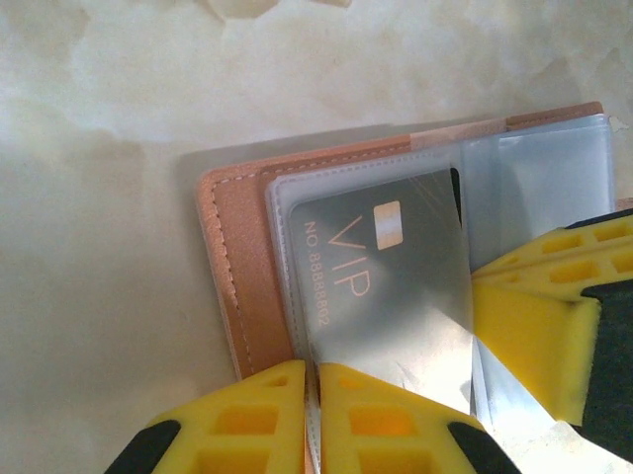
Question: What is the projected distance from the fingertips to the grey credit card located at (381, 256) along the approach direction in mm?
Answer: 14mm.

Question: Which horizontal and vertical shift centers the end effector on the grey credit card located at (381, 256) in mm?
Answer: 16mm to the right; 27mm up.

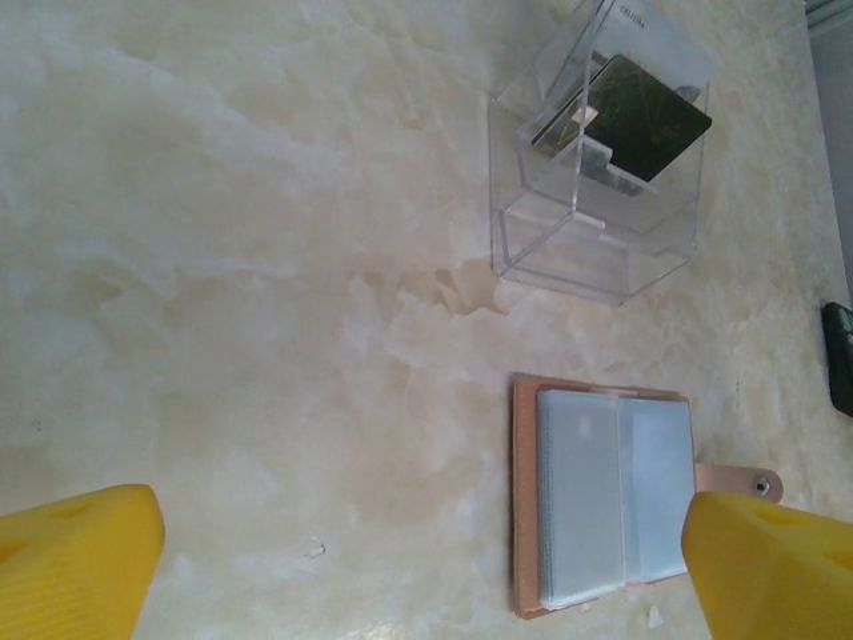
Question: What is the projected distance from the fingertips to the brown strap located at (760, 483) along the approach direction in mm?
Answer: 175mm.

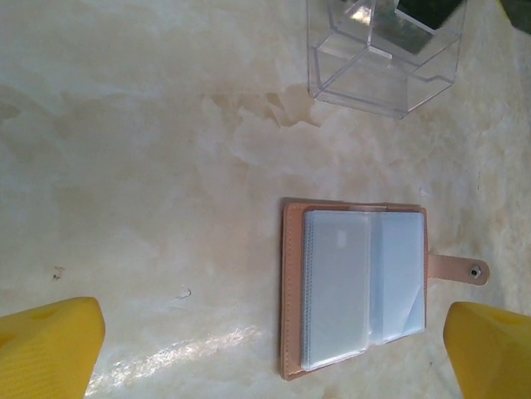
Question: What is the projected distance from the fingertips to the brown strap located at (453, 268) along the approach direction in mm?
Answer: 166mm.

